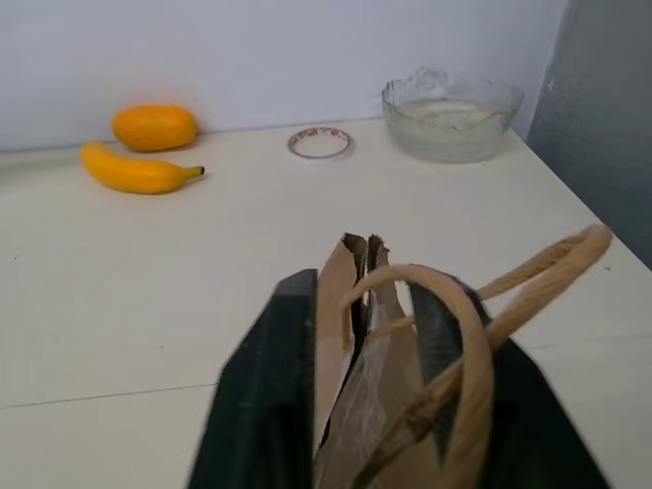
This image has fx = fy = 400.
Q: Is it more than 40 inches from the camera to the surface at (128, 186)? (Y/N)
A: N
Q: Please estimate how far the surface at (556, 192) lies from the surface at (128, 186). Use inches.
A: 19.4 inches
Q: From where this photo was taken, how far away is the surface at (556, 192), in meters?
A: 0.444 meters
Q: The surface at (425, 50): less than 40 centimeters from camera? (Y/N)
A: N
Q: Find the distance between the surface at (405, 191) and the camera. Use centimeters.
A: 45.5 centimeters
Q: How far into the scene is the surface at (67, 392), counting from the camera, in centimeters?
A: 28.3 centimeters
